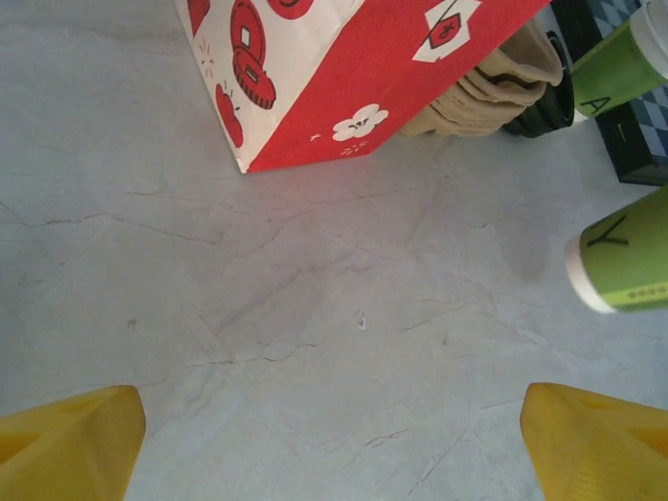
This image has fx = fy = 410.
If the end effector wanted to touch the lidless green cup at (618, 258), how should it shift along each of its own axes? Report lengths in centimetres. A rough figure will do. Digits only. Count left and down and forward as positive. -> [-18, +4, +16]
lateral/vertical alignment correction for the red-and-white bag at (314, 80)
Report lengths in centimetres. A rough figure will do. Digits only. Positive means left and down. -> [+1, -6]
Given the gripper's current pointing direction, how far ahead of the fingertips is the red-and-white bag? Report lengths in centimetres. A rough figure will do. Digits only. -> 14
